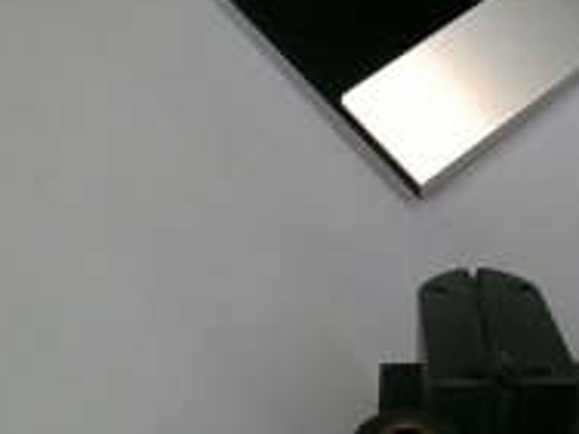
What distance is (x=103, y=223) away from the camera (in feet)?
0.497

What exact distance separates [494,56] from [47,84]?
104mm

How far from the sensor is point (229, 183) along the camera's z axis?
0.152 meters

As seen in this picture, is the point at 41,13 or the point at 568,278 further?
the point at 41,13

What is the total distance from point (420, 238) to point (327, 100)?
0.131ft

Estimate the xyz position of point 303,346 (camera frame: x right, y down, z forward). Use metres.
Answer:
(0.003, 0.026, 0.135)

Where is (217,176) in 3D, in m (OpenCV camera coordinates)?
(-0.015, -0.008, 0.153)

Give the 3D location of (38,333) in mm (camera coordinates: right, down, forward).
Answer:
(-49, 24, 143)

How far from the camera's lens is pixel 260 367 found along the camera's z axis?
134mm

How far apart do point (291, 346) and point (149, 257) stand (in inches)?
1.40

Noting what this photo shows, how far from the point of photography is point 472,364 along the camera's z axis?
2.90 inches

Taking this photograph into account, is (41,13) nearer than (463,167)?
No

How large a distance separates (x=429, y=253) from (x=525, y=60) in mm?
56

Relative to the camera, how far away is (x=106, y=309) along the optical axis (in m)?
0.143

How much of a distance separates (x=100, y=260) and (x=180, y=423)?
0.127ft

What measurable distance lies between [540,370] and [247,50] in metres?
0.117

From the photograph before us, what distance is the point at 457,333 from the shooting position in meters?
0.080

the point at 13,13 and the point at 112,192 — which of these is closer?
the point at 112,192

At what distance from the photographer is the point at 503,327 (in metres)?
0.079

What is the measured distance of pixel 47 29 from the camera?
17.5 cm

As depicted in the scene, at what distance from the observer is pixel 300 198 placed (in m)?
0.149
